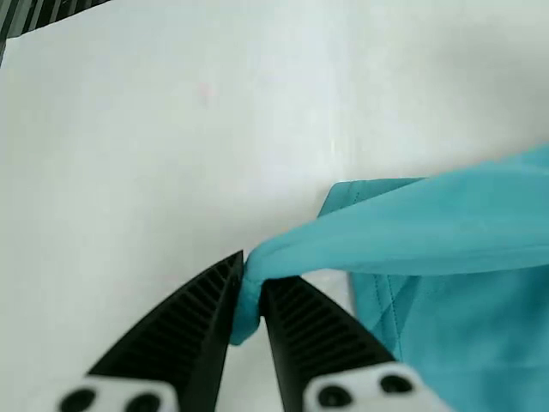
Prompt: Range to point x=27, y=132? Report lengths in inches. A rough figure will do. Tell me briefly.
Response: The depth of point x=27, y=132 is 16 in.

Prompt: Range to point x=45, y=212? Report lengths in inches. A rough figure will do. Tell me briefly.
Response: The depth of point x=45, y=212 is 14 in.

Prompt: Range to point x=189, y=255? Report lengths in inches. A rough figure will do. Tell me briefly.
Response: The depth of point x=189, y=255 is 11 in.

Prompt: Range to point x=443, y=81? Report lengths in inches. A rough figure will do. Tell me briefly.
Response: The depth of point x=443, y=81 is 10 in.

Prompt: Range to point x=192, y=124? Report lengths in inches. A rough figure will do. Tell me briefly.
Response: The depth of point x=192, y=124 is 12 in.

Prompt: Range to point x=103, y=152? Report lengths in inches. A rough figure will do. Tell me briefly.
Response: The depth of point x=103, y=152 is 14 in.

